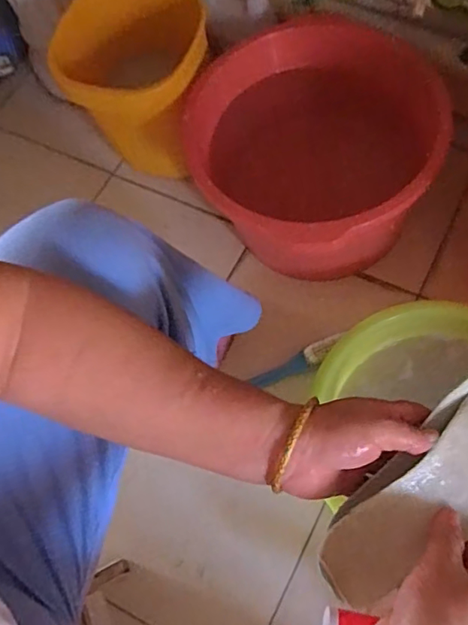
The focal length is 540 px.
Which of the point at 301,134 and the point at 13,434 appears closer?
the point at 13,434

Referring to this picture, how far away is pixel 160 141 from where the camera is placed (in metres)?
0.962

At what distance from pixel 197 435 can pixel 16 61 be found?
41.43 inches

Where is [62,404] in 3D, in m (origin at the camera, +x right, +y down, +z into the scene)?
(-0.102, 0.058, 0.342)

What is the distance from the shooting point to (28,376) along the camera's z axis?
1.087ft

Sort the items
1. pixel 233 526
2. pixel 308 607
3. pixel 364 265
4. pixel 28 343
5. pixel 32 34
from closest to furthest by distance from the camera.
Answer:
1. pixel 28 343
2. pixel 308 607
3. pixel 233 526
4. pixel 364 265
5. pixel 32 34

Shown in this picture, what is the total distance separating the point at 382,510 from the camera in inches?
13.61

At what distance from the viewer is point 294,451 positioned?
329 millimetres

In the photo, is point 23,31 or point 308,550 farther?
point 23,31

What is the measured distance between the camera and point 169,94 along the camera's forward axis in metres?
0.800

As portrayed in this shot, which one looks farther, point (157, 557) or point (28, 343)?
point (157, 557)

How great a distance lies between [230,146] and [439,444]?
0.695 meters

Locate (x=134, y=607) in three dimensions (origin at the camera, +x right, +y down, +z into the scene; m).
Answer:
(-0.129, 0.396, 0.720)

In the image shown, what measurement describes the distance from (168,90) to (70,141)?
428 millimetres

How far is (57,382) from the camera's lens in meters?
0.332

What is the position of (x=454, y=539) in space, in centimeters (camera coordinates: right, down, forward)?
(14.1, 14.6, 32.0)

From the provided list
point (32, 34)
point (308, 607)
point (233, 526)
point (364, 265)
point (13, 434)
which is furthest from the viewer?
point (32, 34)

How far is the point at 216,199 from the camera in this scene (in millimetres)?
742

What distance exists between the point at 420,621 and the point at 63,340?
260 millimetres

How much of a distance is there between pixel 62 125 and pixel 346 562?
1059mm

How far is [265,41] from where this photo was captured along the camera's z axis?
0.837m

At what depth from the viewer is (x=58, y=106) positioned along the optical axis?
1.159 metres

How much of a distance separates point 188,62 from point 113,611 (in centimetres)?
75.5
